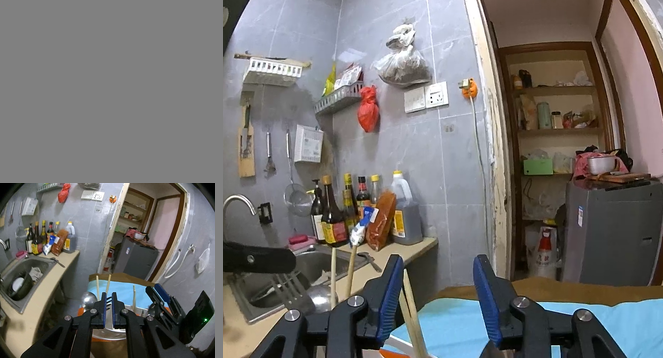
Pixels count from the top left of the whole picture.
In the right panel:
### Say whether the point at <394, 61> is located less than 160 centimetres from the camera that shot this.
Yes.

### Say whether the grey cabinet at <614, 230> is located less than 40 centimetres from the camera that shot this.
No.

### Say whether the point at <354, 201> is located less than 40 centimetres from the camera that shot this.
No.

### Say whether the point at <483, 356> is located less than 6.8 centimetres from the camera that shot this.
No.

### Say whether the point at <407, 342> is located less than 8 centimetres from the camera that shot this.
No.

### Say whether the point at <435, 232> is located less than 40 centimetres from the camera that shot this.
No.

